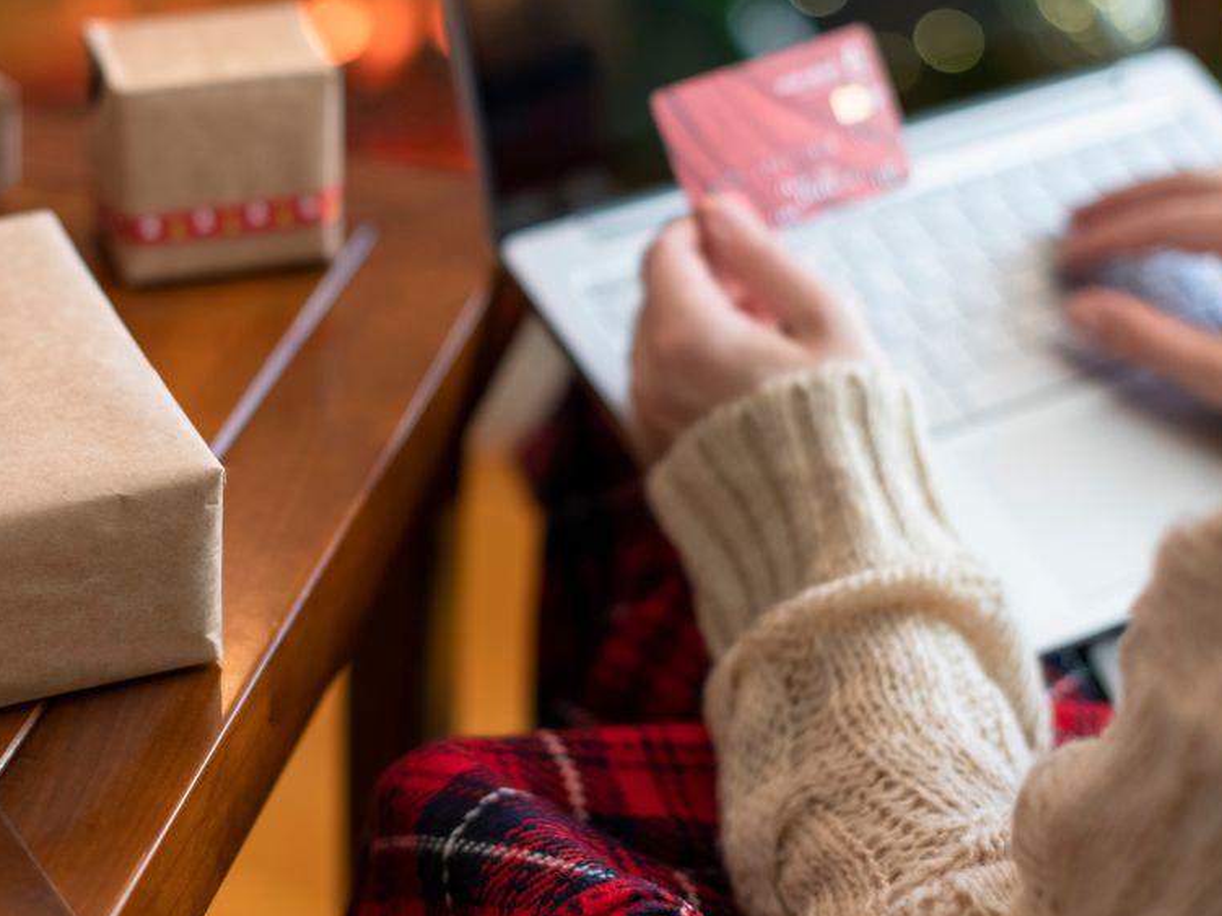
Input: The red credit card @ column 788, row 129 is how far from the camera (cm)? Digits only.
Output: 100.3
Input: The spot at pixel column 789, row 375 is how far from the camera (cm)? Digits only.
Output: 90.5
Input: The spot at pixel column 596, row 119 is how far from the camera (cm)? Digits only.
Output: 103.8
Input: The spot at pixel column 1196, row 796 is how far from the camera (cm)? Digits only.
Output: 64.1
